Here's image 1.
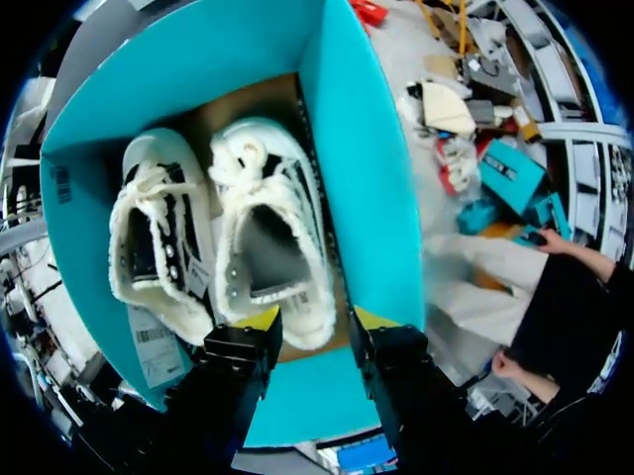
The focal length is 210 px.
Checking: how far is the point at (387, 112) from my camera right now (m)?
0.089

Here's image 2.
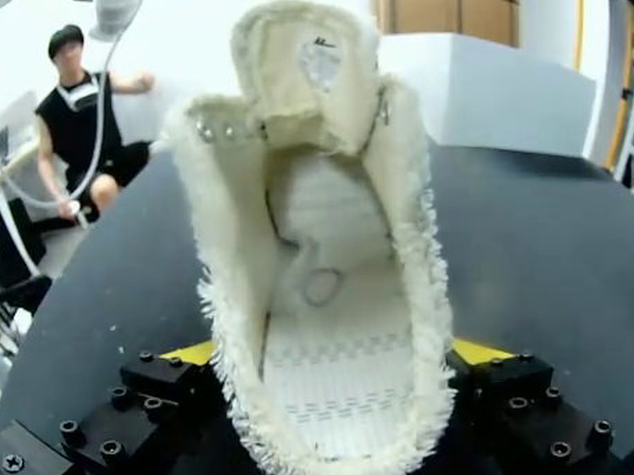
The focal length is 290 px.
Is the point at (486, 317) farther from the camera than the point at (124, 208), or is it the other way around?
point at (124, 208)

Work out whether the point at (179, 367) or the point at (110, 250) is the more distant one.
point at (110, 250)

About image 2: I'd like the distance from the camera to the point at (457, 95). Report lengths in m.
0.286

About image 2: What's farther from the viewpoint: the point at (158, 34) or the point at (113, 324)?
point at (158, 34)

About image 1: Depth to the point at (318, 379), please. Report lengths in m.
0.249

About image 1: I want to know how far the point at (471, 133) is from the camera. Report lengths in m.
0.805

